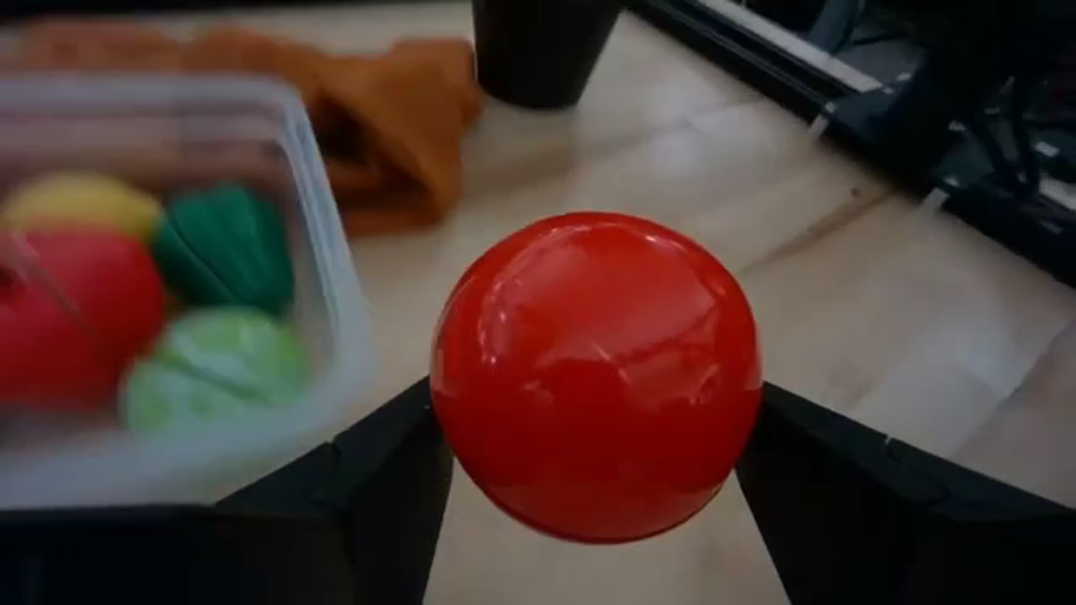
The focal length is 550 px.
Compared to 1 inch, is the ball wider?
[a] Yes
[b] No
[a] Yes
